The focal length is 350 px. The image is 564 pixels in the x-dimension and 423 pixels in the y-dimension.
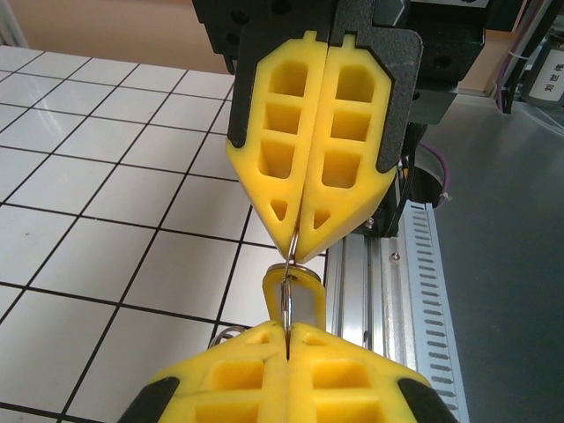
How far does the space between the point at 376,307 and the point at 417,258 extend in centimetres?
8.6

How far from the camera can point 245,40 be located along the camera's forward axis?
102 millimetres

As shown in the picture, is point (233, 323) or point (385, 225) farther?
point (385, 225)

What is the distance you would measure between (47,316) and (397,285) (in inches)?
13.92

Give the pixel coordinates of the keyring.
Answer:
(290, 275)

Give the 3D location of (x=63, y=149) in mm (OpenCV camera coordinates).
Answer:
(-313, -92, 498)

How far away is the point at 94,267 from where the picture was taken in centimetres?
37.0

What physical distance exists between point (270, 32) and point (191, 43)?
69.1 cm

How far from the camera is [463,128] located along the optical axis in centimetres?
58.7

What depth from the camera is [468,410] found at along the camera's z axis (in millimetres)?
295

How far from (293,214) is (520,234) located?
44.4 cm

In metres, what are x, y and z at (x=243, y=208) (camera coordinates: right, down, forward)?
(-0.046, -0.006, 0.438)

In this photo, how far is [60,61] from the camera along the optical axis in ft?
2.22

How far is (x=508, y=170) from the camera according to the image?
0.52 m

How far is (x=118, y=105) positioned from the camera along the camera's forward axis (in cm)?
58.2

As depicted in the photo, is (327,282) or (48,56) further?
(48,56)

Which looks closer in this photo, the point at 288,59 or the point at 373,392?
the point at 373,392

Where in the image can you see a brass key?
(297, 299)

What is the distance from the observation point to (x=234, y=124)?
4.06 inches
